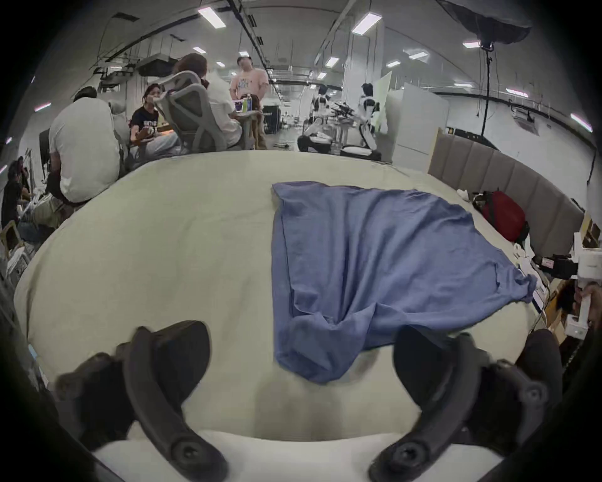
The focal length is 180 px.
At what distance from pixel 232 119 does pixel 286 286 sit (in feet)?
4.262

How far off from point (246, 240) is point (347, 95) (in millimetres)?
5901

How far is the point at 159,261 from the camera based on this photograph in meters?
0.210

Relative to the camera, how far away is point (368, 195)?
43.7 cm

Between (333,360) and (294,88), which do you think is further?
(294,88)

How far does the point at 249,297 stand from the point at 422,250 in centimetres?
29.5

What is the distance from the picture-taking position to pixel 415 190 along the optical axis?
0.503 meters

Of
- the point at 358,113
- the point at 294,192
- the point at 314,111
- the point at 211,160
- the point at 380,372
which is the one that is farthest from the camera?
the point at 314,111

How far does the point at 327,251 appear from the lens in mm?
258

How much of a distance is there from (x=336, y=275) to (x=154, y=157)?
1644mm

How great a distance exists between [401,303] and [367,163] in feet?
2.921

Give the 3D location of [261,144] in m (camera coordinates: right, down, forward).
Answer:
(-0.581, -1.413, 2.307)

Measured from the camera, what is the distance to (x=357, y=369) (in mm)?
136

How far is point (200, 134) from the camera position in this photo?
90.6 centimetres

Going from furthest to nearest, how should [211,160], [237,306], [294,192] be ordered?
[211,160]
[294,192]
[237,306]

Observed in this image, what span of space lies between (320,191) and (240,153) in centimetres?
63.0

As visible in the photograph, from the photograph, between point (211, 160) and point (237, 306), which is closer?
point (237, 306)

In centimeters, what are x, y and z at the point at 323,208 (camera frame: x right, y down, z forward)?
(4.6, -6.8, 36.0)

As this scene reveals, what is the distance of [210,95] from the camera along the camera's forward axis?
2.260 feet

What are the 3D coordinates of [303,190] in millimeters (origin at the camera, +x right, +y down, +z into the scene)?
(5, -121, 413)

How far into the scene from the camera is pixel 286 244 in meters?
0.264

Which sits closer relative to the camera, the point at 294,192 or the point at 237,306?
the point at 237,306

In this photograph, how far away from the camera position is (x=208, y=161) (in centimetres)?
69.9
